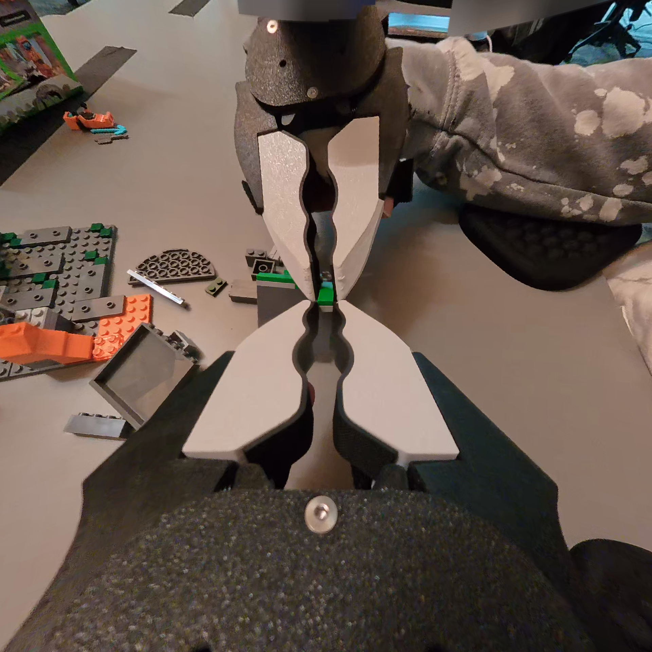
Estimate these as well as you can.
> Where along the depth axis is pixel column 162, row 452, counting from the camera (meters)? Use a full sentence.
Pixel column 162, row 452 sits 0.062 m from the camera.
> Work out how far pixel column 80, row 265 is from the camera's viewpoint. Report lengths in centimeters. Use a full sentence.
Looking through the camera, pixel column 80, row 265 is about 21.4 cm away.
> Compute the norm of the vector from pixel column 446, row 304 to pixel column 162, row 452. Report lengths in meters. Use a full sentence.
Between pixel column 446, row 304 and pixel column 162, row 452, the distance is 0.216 m.
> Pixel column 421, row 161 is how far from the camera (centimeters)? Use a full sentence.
Along the camera's viewing axis, pixel column 421, row 161 is 23.9 cm out.
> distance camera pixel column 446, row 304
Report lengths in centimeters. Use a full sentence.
Pixel column 446, row 304 is at a depth of 22.4 cm.
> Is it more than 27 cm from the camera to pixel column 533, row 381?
nope
